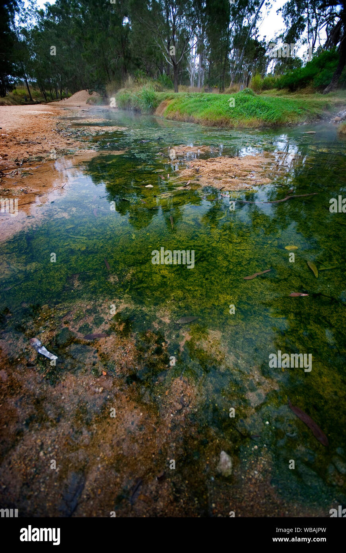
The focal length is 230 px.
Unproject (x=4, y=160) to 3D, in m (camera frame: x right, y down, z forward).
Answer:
(-3.50, -2.41, 4.88)

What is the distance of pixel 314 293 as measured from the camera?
69.2 inches

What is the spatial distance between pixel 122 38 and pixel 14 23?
17320 mm

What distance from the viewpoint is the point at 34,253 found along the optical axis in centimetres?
223

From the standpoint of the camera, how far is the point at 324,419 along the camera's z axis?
1.10 metres

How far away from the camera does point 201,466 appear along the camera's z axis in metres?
0.98

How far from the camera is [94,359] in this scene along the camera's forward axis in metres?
1.36

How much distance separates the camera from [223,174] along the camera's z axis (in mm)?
4035

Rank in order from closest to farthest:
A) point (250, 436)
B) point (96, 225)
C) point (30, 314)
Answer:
1. point (250, 436)
2. point (30, 314)
3. point (96, 225)

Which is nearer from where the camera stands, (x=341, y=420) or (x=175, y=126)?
(x=341, y=420)

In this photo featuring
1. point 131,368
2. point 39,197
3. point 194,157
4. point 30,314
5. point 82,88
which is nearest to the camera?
point 131,368

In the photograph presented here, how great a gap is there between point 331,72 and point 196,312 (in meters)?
16.6

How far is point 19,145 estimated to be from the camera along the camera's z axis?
5938mm

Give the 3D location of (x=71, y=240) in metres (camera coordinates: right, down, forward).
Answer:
(-1.06, -0.37, 2.44)

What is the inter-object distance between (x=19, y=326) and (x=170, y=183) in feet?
9.83

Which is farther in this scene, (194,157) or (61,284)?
(194,157)

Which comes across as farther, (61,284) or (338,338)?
(61,284)

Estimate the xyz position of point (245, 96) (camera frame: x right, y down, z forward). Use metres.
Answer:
(2.74, -6.78, 8.87)

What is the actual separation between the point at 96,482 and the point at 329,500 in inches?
35.7

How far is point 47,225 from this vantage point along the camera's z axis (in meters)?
2.69

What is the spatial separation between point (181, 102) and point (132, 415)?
43.2ft

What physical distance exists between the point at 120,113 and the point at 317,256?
18349 mm

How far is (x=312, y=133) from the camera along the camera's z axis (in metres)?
7.68
